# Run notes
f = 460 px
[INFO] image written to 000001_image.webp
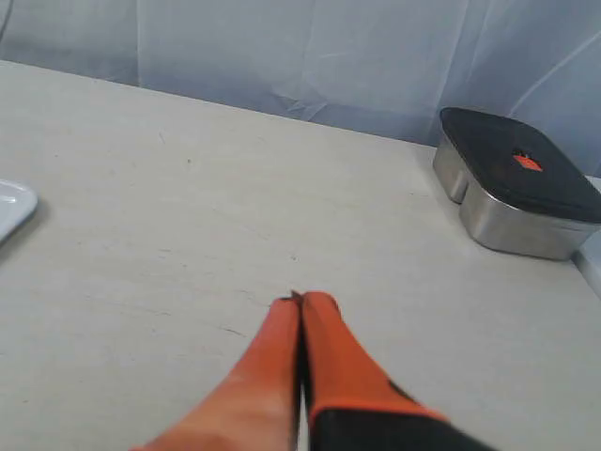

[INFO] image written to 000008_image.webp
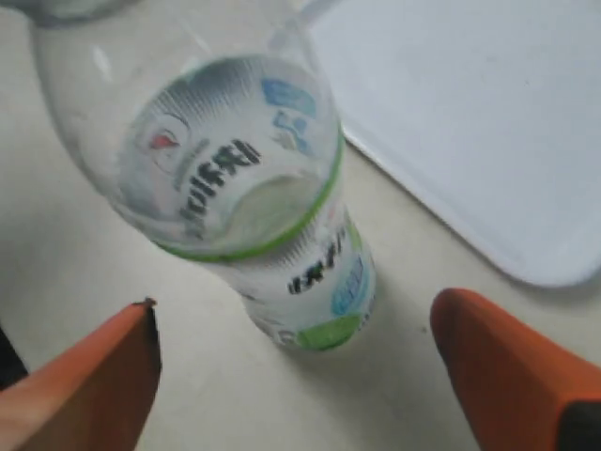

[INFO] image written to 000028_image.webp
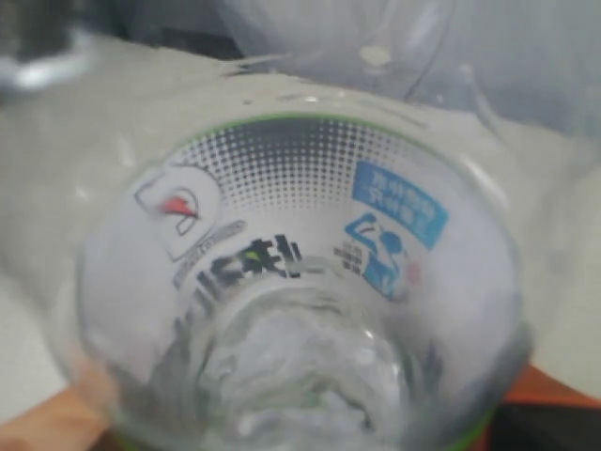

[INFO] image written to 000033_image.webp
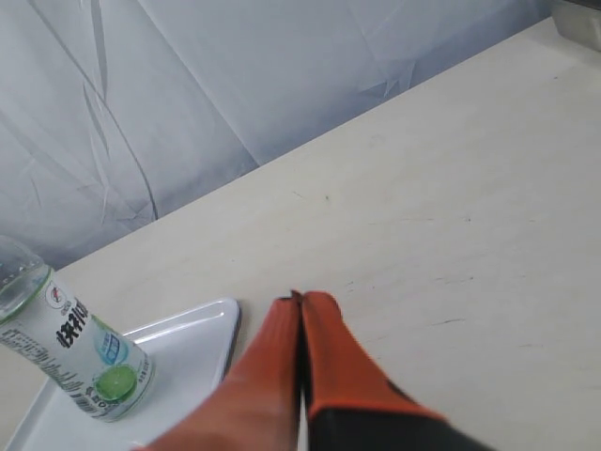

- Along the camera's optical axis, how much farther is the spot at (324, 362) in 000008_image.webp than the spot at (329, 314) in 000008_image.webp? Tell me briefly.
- Approximately 1.6 in.
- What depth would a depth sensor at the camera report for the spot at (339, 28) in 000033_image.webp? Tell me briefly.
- That's 25.8 in.
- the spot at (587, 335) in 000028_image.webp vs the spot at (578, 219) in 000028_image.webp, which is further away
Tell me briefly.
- The spot at (578, 219) in 000028_image.webp is the more distant one.
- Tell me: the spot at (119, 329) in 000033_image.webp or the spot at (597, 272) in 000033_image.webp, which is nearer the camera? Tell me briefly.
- The spot at (597, 272) in 000033_image.webp is the nearer one.
